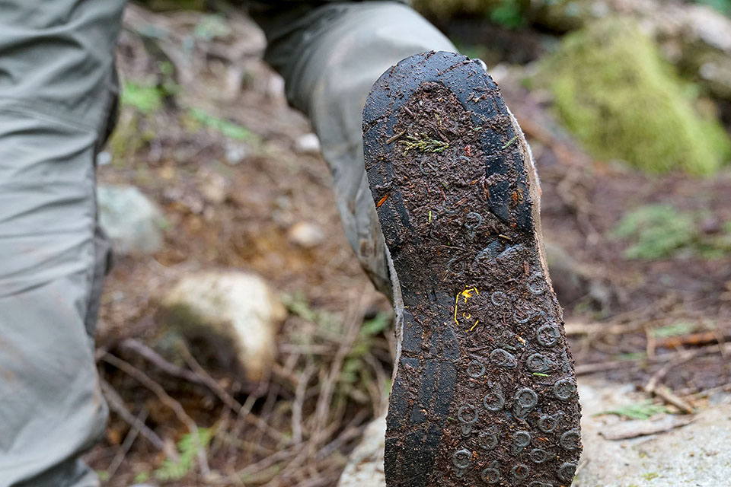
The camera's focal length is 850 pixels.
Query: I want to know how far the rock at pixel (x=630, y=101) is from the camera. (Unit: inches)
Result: 62.3 in
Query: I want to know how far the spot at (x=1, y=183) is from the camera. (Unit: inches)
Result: 23.0 in
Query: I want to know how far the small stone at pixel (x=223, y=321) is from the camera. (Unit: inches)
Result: 32.8 in
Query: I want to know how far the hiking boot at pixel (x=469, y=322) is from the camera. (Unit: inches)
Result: 18.9 in
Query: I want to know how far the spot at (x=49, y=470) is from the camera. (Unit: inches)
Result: 22.3 in
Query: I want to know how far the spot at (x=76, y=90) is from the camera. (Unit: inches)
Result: 24.0 in
